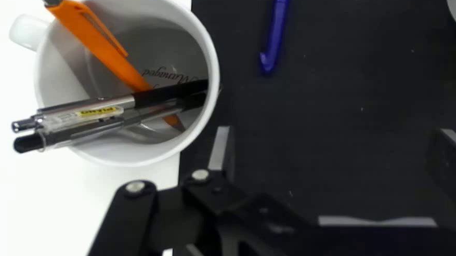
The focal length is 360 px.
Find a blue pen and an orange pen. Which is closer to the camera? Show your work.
Blue pen: at (268, 56), depth ≈ 27.0 cm
Orange pen: at (72, 12), depth ≈ 16.1 cm
Comparison: 16.1 < 27.0
Closer to the camera: orange pen
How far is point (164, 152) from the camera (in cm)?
17.3
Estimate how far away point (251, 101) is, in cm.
27.1
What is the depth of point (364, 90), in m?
0.28
